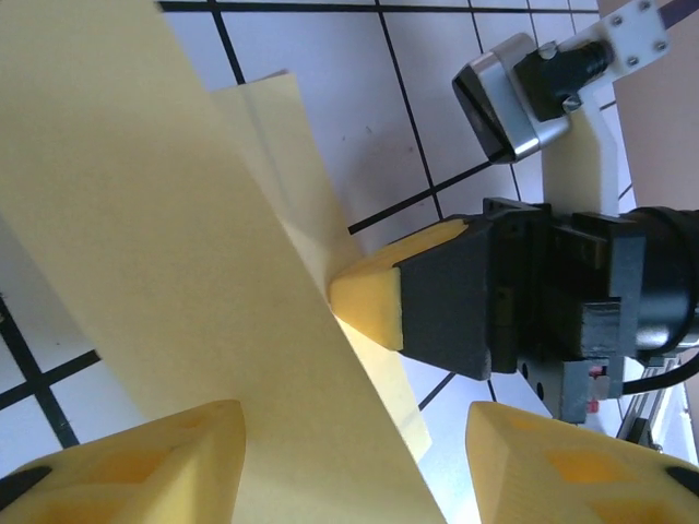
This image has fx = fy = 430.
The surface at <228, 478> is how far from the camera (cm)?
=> 8.4cm or so.
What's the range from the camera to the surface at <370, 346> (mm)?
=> Approximately 203mm.
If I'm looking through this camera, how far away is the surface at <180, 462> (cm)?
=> It's 6.6cm away.
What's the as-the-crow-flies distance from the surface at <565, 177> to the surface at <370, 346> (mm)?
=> It comes to 109mm.
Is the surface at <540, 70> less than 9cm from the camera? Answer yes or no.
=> no
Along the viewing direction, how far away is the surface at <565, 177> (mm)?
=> The surface at <565, 177> sits about 160mm away.
